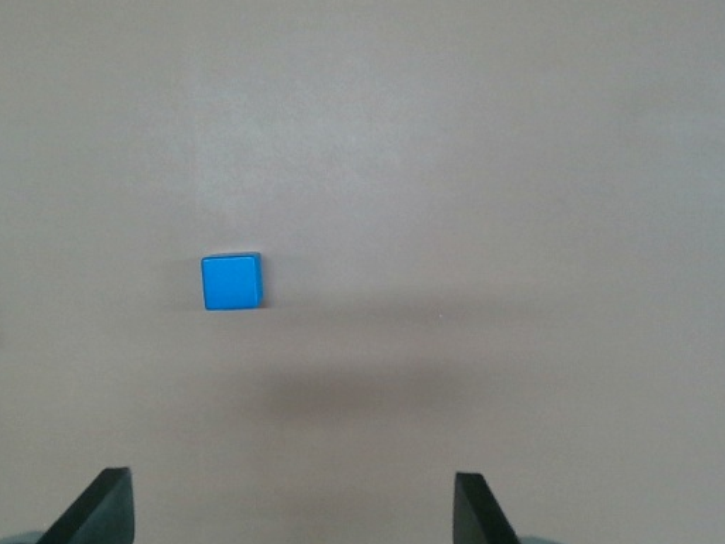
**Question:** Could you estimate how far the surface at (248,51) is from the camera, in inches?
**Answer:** That's 20.7 inches.

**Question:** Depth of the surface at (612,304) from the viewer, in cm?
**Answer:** 58.3 centimeters.

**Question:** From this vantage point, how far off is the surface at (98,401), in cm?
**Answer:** Close to 55.3 centimeters.

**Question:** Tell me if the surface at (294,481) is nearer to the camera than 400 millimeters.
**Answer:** no

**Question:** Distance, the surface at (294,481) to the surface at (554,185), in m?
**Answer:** My estimate is 0.411 meters.

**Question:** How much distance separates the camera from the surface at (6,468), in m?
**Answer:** 0.554 meters or so.

